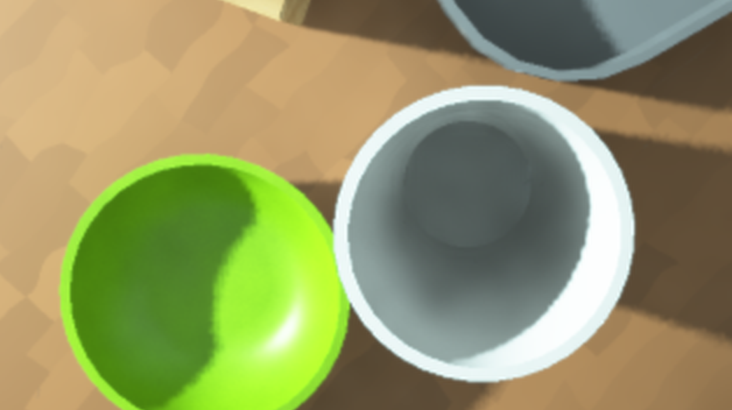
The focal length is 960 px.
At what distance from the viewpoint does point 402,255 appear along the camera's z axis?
0.27 m

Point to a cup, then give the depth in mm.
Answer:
(483, 234), 307 mm

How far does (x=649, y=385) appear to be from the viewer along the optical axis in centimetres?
31.4

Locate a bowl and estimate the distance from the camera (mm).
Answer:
(203, 294), 315 mm

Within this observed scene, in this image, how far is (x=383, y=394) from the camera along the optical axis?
32.1 centimetres

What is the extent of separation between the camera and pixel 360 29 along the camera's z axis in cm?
30.4

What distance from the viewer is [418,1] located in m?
0.30

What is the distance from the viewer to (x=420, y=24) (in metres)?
0.30

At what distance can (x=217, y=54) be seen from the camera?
0.31 meters
